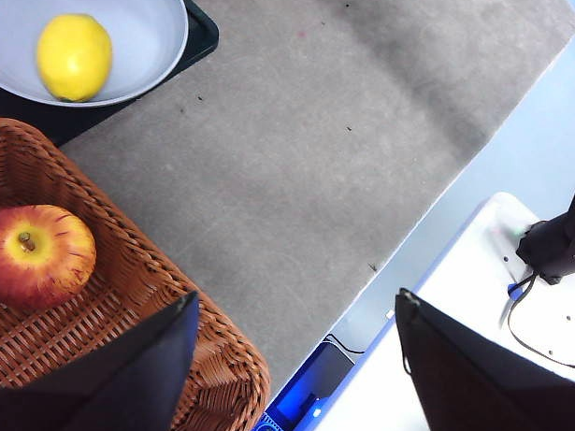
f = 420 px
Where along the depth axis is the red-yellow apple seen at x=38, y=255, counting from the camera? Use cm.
27.9cm
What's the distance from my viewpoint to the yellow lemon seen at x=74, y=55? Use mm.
364mm
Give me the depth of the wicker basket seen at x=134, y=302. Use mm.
340mm
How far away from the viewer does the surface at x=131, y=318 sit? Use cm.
34.7cm
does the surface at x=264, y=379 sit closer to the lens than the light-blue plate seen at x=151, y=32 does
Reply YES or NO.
YES
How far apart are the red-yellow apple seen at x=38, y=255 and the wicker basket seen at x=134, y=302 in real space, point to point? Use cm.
8.4cm
